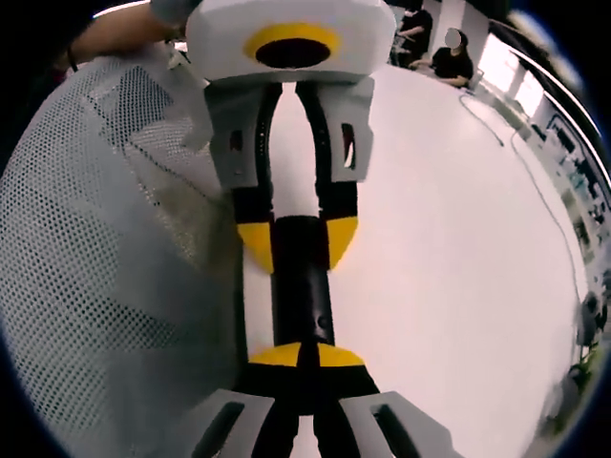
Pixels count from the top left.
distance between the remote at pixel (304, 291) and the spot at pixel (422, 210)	5.9 inches.
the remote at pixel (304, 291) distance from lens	5.2 inches.
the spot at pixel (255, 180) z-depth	4.1 inches.
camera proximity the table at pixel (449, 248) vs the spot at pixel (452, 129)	The table at pixel (449, 248).
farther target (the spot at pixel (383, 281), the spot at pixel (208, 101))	The spot at pixel (383, 281).
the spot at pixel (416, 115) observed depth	11.0 inches.
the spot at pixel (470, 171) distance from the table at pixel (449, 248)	6.9 inches.
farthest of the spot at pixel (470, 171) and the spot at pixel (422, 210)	The spot at pixel (470, 171).
